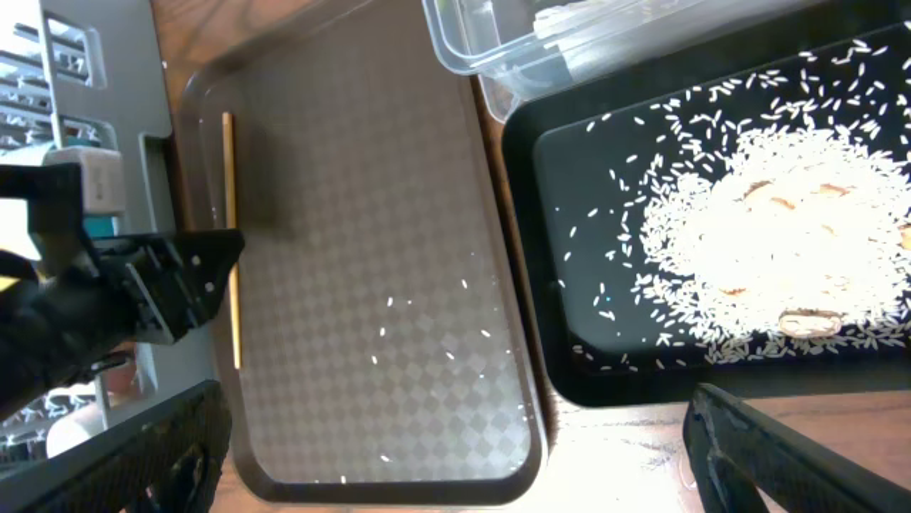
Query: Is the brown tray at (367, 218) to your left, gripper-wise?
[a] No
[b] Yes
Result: b
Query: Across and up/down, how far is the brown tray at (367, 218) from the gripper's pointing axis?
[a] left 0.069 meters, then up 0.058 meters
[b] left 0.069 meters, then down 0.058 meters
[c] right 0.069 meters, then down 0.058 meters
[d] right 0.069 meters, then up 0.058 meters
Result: b
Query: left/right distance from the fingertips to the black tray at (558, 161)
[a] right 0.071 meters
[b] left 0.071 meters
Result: a
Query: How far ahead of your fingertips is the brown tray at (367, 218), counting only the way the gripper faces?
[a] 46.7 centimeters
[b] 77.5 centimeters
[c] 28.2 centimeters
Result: c
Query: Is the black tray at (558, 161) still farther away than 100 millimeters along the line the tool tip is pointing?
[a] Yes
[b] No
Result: a
